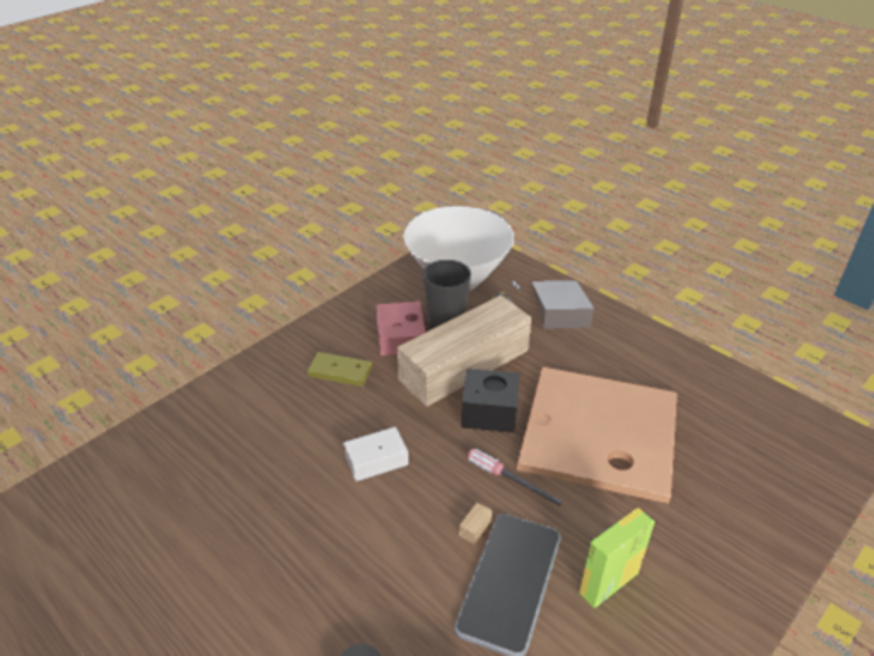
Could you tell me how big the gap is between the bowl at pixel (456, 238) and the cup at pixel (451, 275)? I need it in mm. 9
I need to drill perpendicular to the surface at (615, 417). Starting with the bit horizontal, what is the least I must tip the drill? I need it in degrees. 90
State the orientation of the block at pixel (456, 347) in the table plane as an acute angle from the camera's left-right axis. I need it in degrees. 38
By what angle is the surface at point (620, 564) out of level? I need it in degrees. 90
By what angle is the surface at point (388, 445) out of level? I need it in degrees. 1
